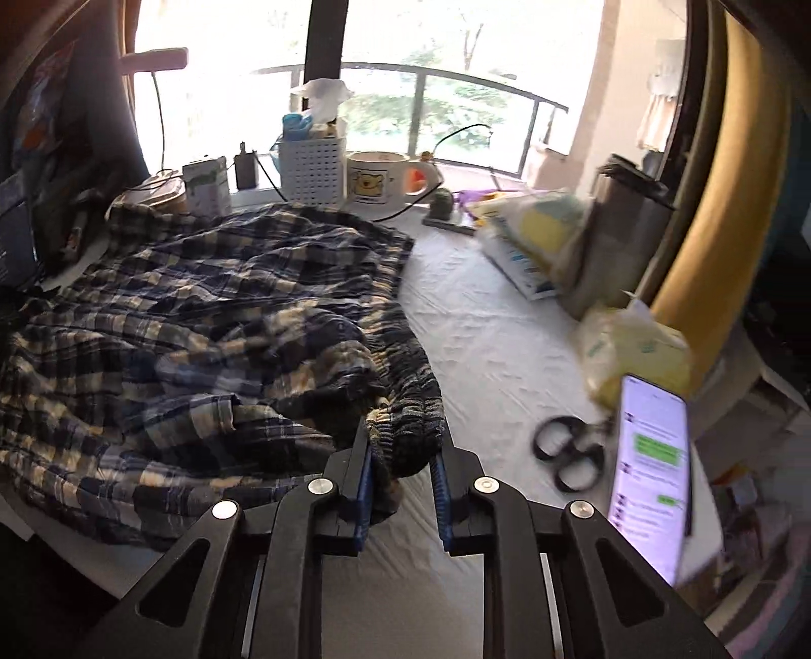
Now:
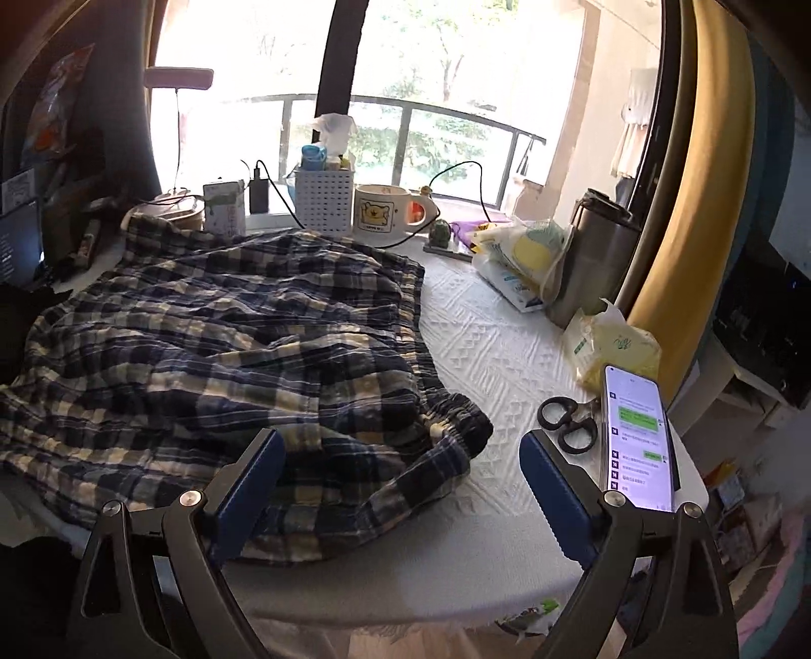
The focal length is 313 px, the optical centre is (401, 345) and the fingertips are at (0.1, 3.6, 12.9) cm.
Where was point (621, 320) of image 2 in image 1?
[646, 318]
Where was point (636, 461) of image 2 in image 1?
[646, 508]
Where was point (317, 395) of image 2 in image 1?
[256, 395]
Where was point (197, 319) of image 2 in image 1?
[155, 319]
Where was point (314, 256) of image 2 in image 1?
[292, 234]
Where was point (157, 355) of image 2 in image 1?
[115, 358]
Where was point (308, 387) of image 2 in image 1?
[248, 387]
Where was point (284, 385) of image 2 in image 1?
[223, 386]
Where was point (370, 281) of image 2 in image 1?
[347, 255]
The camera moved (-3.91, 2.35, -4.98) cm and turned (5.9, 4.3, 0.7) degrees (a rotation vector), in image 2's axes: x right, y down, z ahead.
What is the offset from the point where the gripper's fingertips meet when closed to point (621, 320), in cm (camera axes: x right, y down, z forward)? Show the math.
Same point in image 1: (646, 318)
Lens distortion: noticeable, but triangulation still works here
Without the rotation = (646, 318) rotated by (-5.9, -4.3, -0.7) degrees = (609, 348)
Parallax in y = 348 - 320 = 28 px
Pixels from centre = 348 - 345 = 3 px
Depth = (focal length × move down - pixels from centre × move ahead) / parallax = (313 × 2.35 - 3 × (-4.98)) / 28 = (735.55 - (-14.94)) / 28 = 750.49 / 28 = 26.8 cm
Right of the camera ≈ 23.0 cm
Down from the camera ≈ -2.7 cm
Offset = (right, down, depth) - fingertips = (23.0, -2.7, 26.8) - (0.1, 3.6, 12.9) = (22.9, -6.3, 13.9) cm
Between the fingers? no
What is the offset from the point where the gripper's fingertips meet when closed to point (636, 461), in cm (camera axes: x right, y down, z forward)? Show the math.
Same point in image 1: (646, 508)
Lens distortion: too large to triangulate
Depth ≈ 18.1 cm
Right of the camera ≈ 18.5 cm
Down from the camera ≈ 9.1 cm
Offset = (right, down, depth) - fingertips = (18.5, 9.1, 18.1) - (0.1, 3.6, 12.9) = (18.4, 5.5, 5.2) cm
Between the fingers? no
